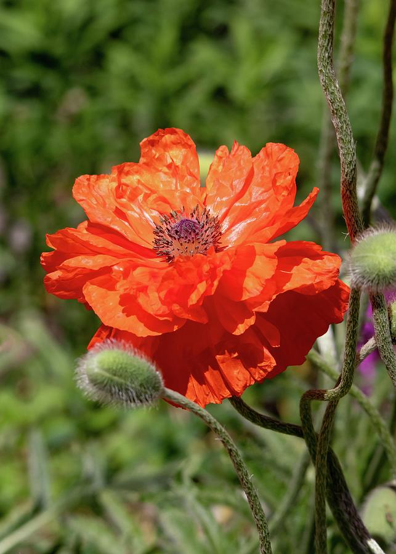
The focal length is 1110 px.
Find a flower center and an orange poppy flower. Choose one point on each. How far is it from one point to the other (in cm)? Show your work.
Flower center: pixel (186, 234), depth ≈ 42.5 cm
Orange poppy flower: pixel (199, 264), depth ≈ 38.6 cm
Difference in the image plane ≈ 1.3 cm
Depth difference = 42.5 - 38.6 = 3.9 cm
Total distance = sqrt(difference in the image plane^2 + depth difference^2) = sqrt(1.3^2 + 3.9^2) = 4.1 cm
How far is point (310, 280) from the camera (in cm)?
36.4
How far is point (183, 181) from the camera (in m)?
0.430
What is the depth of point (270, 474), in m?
0.557
